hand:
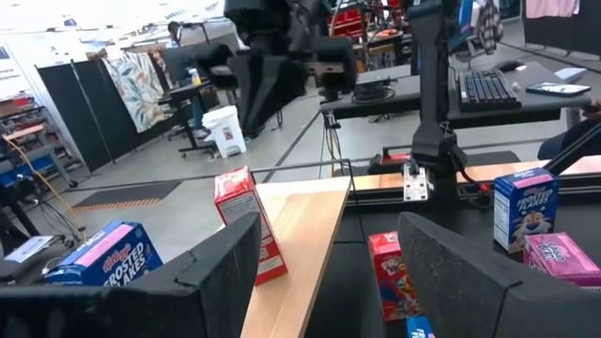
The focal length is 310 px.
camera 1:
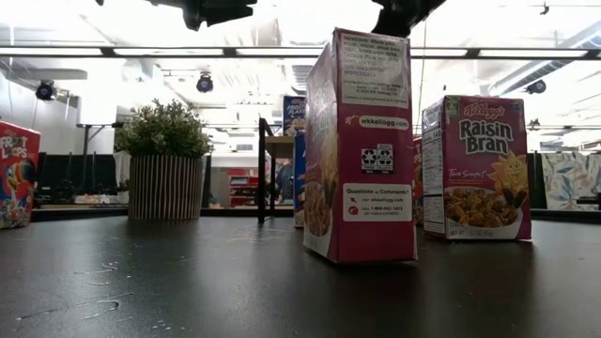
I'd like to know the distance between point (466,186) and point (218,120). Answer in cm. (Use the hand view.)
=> 345.4 cm
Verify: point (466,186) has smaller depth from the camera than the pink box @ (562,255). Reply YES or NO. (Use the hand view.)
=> NO
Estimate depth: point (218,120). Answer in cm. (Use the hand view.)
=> 373.8 cm
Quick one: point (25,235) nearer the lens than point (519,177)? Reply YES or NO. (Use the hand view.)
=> NO
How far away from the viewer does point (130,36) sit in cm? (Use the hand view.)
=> 473.9 cm
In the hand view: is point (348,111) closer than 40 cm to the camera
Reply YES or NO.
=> NO
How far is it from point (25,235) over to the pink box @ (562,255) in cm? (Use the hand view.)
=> 399.7 cm
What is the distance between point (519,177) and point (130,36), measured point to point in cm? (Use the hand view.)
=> 566.4 cm
